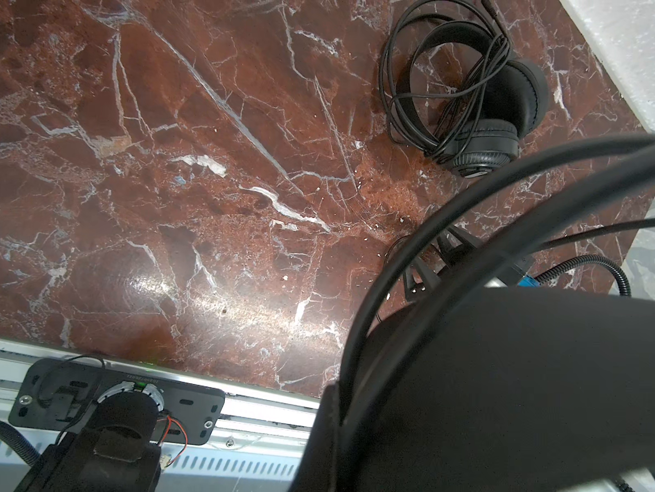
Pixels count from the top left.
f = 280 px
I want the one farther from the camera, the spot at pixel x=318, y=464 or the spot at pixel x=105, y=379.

the spot at pixel x=105, y=379

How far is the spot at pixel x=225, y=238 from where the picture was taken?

13.8 inches

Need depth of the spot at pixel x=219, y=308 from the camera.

14.4 inches

